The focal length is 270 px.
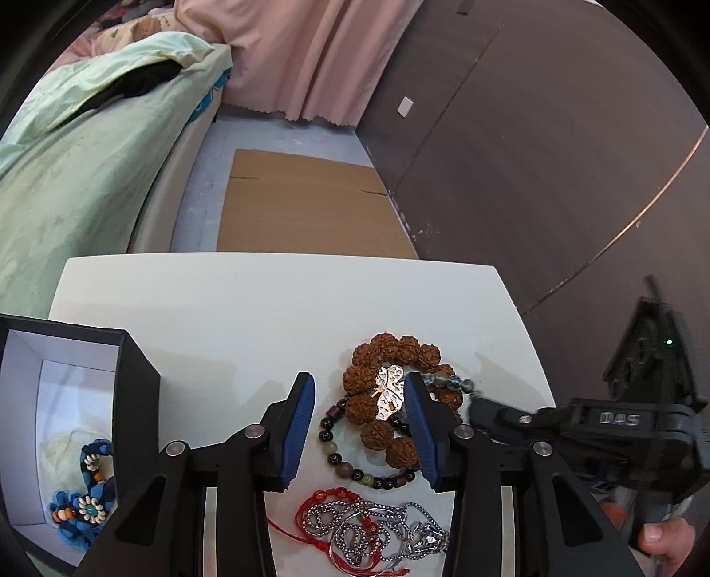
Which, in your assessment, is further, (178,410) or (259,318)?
(259,318)

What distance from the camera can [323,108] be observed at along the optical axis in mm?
1186

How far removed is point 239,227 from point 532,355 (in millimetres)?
801

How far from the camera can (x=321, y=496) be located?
123mm

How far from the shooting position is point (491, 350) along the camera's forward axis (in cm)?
22.8

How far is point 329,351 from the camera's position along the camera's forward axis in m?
0.17

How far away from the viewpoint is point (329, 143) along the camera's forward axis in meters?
1.23

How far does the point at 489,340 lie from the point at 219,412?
0.743 feet

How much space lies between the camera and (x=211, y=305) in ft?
0.52

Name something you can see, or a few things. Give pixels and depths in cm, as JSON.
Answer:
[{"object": "box", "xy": [133, 377], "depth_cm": 8.2}]

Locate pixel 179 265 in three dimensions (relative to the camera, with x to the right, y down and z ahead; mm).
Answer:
(-125, -30, 161)

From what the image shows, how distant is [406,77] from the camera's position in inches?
36.26

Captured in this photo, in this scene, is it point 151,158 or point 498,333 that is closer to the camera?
point 498,333

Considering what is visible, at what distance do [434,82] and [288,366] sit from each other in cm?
117.3

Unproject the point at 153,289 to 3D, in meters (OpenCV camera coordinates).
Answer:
(-0.135, -0.013, 0.144)

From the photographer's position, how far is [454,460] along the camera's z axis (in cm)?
6.8

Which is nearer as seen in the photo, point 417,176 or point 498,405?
point 498,405

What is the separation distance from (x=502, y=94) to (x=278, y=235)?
0.83m
